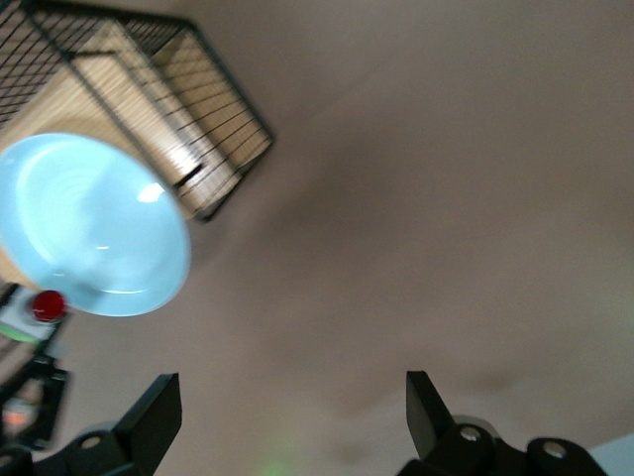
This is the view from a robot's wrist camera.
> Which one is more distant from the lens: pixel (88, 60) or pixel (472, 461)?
Pixel (88, 60).
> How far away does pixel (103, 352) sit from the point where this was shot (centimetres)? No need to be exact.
67 centimeters.
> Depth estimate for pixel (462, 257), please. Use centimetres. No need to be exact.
53 centimeters.
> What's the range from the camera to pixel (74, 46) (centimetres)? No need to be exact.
26 centimeters.
